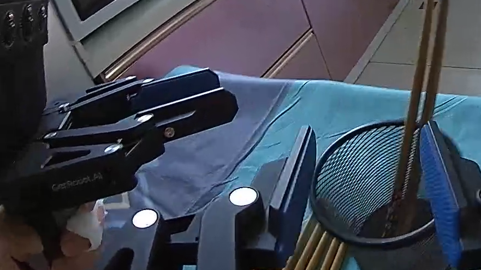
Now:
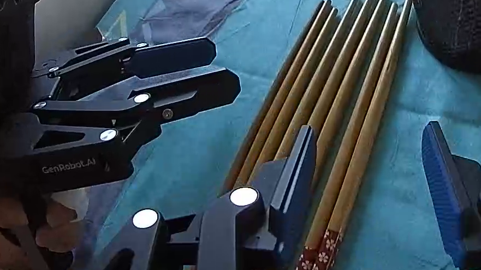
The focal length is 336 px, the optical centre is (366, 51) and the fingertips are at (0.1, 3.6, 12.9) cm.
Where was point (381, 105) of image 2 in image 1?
out of view
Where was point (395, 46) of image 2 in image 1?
[336, 263]
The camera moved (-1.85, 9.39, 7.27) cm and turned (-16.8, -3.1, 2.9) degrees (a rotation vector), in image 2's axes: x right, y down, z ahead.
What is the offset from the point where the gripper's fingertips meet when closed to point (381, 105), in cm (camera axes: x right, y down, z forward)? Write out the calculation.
Match in image 1: out of view, so can't triangulate
Depth by eye ~ 15.9 cm
Right of the camera = (x - centre x) * depth / focal length = (381 - 366) * 15.9 / 336 = 0.7 cm
Down from the camera = (y - centre y) * depth / focal length = (105 - 51) * 15.9 / 336 = 2.6 cm
Offset = (right, down, depth) - fingertips = (0.7, 2.6, 15.9) - (0.1, 3.6, 12.9) = (0.6, -1.0, 3.0) cm
Between the fingers? no
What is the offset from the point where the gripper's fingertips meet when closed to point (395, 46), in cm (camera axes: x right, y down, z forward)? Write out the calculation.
Match in image 1: (336, 263)
Lens distortion: too large to triangulate
Depth by eye ~ 17.9 cm
Right of the camera = (x - centre x) * depth / focal length = (395 - 366) * 17.9 / 336 = 1.5 cm
Down from the camera = (y - centre y) * depth / focal length = (46 - 51) * 17.9 / 336 = -0.3 cm
Offset = (right, down, depth) - fingertips = (1.5, -0.3, 17.9) - (0.1, 3.6, 12.9) = (1.4, -3.9, 5.0) cm
Between the fingers? no
